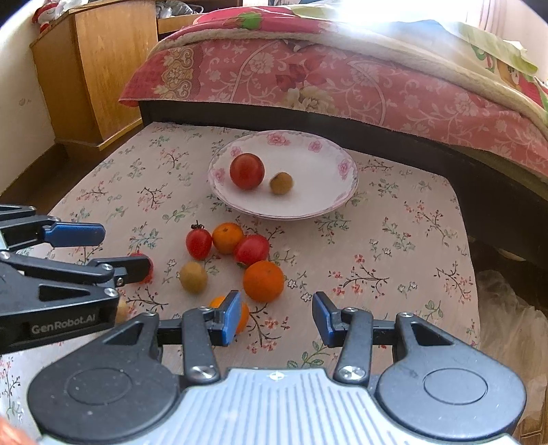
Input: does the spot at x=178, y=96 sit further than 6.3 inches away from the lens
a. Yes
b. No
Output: a.
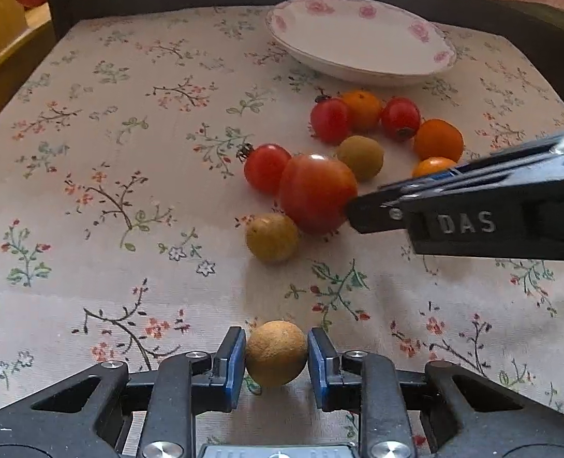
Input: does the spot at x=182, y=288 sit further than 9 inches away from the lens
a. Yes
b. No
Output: b.
